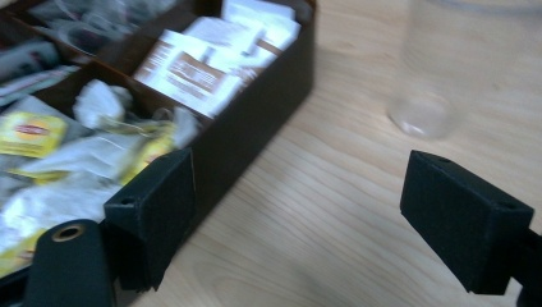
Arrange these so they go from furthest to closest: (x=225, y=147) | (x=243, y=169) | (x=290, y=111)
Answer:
(x=290, y=111) → (x=243, y=169) → (x=225, y=147)

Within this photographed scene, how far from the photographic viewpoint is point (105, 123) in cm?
15.4

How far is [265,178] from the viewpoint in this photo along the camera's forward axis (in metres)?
0.184

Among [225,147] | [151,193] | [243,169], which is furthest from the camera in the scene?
[243,169]

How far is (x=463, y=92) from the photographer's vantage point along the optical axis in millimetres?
151

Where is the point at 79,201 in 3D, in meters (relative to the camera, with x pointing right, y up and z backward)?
(-0.083, -0.021, -0.119)

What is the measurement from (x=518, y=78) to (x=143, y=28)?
0.290 m

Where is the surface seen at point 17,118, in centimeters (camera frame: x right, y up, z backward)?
(-14.5, 2.0, -15.8)

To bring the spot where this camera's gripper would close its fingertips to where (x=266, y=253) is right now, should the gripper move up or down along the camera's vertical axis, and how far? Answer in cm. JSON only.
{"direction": "down", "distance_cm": 5.0}

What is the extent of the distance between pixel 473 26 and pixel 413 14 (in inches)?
1.19

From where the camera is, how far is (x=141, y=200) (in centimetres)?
6.2

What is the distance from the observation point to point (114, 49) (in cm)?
20.3

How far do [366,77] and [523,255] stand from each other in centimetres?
18.9

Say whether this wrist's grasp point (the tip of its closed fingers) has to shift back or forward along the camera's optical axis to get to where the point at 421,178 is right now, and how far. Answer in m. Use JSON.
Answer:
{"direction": "back", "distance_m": 0.024}

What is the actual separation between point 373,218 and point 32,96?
220mm

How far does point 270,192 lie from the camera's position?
0.583 ft

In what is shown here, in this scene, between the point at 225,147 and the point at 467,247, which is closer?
the point at 467,247

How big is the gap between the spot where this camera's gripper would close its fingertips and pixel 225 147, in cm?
5.4

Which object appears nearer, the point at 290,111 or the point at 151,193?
the point at 151,193

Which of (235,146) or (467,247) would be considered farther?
(235,146)

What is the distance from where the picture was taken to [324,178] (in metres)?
0.180

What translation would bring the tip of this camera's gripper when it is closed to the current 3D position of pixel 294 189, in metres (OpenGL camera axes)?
(0.006, -0.017, -0.065)

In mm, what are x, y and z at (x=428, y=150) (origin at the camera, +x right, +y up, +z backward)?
(104, 2, -182)

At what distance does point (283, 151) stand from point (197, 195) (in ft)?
0.230

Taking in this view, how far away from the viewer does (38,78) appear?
0.617 ft

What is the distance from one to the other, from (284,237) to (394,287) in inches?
2.42

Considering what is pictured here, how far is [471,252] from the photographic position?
0.225ft
